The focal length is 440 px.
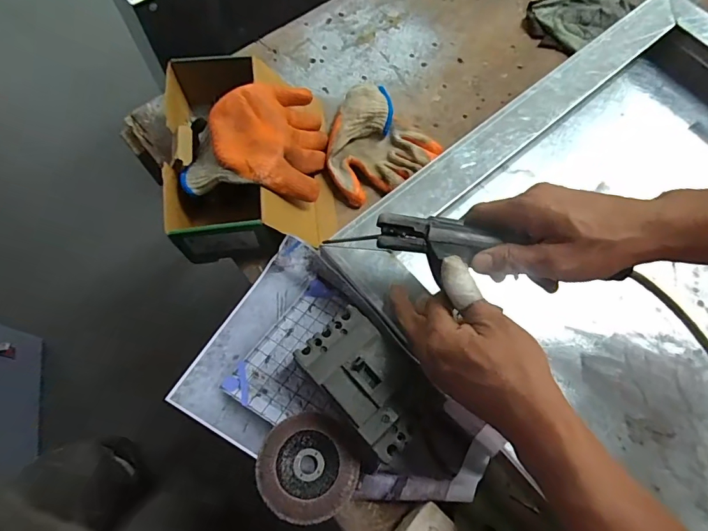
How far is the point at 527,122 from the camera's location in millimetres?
511

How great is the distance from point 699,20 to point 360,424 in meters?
0.673

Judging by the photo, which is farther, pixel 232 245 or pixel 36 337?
pixel 36 337

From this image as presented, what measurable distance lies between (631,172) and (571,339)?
0.267m

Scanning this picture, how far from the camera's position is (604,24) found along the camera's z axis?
66.0cm

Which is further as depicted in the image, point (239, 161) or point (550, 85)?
point (550, 85)

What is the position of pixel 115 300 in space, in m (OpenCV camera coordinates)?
(-0.672, 0.100, 1.244)

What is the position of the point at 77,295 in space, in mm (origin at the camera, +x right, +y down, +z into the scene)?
(-743, 81, 1185)

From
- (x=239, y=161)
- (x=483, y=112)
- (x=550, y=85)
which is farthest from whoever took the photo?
(x=483, y=112)

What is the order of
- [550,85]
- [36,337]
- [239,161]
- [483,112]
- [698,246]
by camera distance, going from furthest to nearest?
[36,337], [483,112], [550,85], [239,161], [698,246]

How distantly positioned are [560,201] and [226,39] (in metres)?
0.829

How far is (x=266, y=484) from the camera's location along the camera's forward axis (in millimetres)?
399

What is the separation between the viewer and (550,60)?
25.24 inches

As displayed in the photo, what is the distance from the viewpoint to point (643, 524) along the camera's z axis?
0.876 feet

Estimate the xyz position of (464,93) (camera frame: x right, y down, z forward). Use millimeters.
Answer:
(155, -243, 622)

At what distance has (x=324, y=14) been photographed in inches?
26.72

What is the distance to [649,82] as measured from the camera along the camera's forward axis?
0.605 metres

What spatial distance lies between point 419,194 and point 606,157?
11.96 inches

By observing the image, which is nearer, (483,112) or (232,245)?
(232,245)

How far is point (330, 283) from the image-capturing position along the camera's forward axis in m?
0.478

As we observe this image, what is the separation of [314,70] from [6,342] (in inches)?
37.68

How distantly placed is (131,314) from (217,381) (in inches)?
37.99

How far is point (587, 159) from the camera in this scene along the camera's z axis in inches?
23.33
